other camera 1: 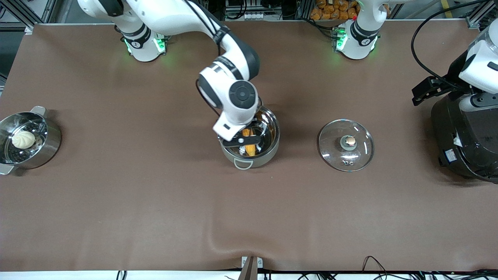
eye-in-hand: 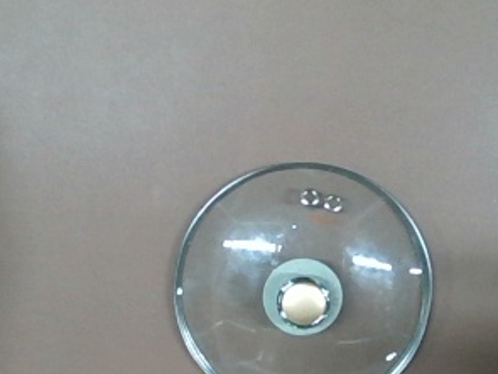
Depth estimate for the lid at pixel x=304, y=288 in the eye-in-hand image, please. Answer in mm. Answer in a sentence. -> Looking through the camera, the lid at pixel x=304, y=288 in the eye-in-hand image is about 559 mm away.
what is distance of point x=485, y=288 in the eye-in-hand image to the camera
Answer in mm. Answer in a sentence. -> From the look of it, point x=485, y=288 in the eye-in-hand image is 609 mm from the camera.
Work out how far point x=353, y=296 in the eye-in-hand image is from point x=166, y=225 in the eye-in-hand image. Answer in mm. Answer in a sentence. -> The real-world distance between point x=353, y=296 in the eye-in-hand image and point x=166, y=225 in the eye-in-hand image is approximately 188 mm.
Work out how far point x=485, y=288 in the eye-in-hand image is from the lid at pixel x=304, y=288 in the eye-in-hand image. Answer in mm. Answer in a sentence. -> The distance from point x=485, y=288 in the eye-in-hand image to the lid at pixel x=304, y=288 in the eye-in-hand image is 180 mm.
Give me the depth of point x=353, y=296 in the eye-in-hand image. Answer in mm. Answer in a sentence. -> Measured from the camera, point x=353, y=296 in the eye-in-hand image is 610 mm away.
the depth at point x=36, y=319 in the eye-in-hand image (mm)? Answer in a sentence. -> The scene depth at point x=36, y=319 in the eye-in-hand image is 623 mm.
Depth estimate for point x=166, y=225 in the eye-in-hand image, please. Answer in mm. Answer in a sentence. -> The range from the camera to point x=166, y=225 in the eye-in-hand image is 615 mm.
